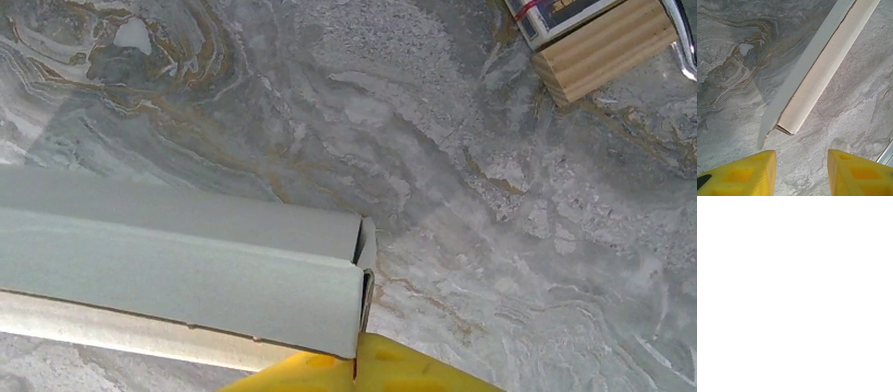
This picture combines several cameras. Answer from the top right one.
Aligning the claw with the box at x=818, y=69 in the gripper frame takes 1.3cm right and 3.8cm up.
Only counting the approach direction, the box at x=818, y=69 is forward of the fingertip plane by 5.2cm.
